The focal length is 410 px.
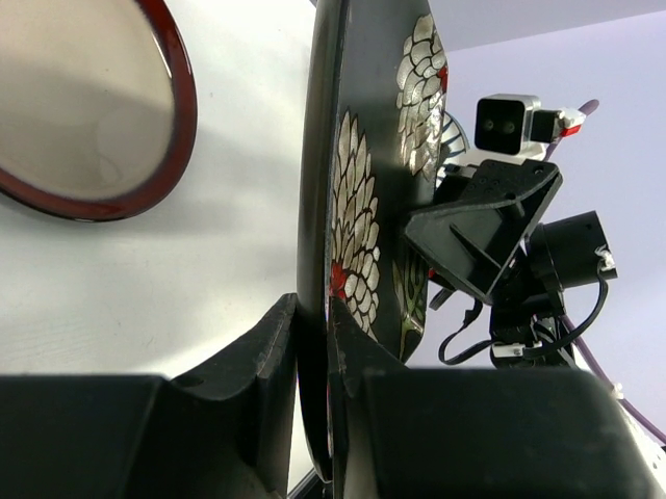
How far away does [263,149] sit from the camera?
0.483m

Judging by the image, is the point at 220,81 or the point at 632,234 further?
the point at 632,234

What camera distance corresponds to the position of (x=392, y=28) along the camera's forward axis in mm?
188

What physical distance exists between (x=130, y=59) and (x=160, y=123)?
5.0 centimetres

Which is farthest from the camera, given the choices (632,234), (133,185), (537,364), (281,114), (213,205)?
(632,234)

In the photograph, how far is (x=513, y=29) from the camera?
0.741m

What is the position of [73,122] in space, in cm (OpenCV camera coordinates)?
(-17.3, -9.1, 27.3)

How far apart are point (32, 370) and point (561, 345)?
15.32 inches

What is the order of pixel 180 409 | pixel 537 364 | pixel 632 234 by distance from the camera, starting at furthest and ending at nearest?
pixel 632 234, pixel 537 364, pixel 180 409

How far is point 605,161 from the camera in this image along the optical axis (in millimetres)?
721

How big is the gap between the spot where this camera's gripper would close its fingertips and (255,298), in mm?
328

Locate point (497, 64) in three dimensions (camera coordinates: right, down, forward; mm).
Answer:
(332, -376, 792)

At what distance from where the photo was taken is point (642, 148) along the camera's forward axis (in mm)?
698

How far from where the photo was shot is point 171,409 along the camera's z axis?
0.038 metres

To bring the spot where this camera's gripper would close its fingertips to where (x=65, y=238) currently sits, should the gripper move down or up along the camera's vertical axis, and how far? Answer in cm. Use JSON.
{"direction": "up", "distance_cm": 2.8}

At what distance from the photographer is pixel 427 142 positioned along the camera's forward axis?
24.9 centimetres

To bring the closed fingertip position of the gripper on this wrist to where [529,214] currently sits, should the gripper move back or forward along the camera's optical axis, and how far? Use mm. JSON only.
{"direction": "forward", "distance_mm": 103}

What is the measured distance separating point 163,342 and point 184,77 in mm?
226

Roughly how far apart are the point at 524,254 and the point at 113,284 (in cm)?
32.1

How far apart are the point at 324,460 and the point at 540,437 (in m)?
0.097

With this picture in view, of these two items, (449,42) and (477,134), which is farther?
(449,42)

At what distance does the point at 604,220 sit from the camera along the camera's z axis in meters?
0.720

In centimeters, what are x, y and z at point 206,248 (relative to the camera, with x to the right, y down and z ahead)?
(-11.8, -0.7, 39.3)

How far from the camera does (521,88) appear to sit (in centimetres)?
77.5

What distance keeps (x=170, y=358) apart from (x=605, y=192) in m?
0.760

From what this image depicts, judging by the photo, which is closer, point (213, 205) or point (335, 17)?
point (335, 17)

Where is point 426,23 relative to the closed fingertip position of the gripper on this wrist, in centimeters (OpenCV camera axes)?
(5.6, -13.9, 6.2)
